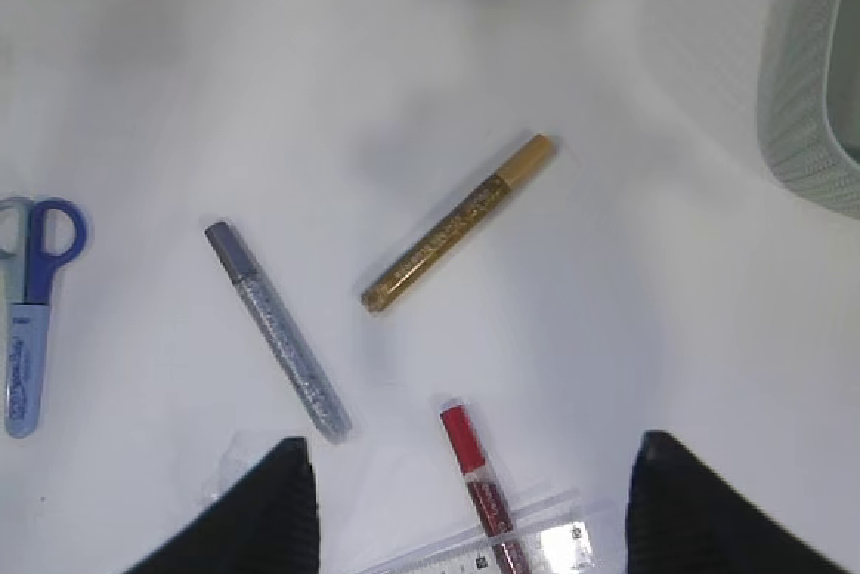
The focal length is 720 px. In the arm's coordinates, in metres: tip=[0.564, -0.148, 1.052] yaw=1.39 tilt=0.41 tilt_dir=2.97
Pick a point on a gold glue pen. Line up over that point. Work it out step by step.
Gold glue pen: pixel (537, 153)
Going straight down, the gripper lands at: (462, 343)
Offset right in the picture ≈ 0.040 m
Offset up in the picture ≈ 0.101 m
Picture right, in the arm's axes = (cos(yaw), sin(yaw)) = (cos(1.39), sin(1.39)) = (0.180, 0.984)
Picture up, in the arm's axes = (-sin(yaw), cos(yaw)) = (-0.984, 0.180)
Move = offset right × picture right + offset up × picture up = 0.040 × (0.180, 0.984) + 0.101 × (-0.984, 0.180) = (-0.092, 0.058) m
Target = tip + move = (0.564, -0.148) + (-0.092, 0.058) = (0.472, -0.090) m
Length of the move = √((-0.092)² + 0.058²) = 0.109 m
Lined up to begin with (within 0.02 m)? 0.109 ≥ 0.02, so no
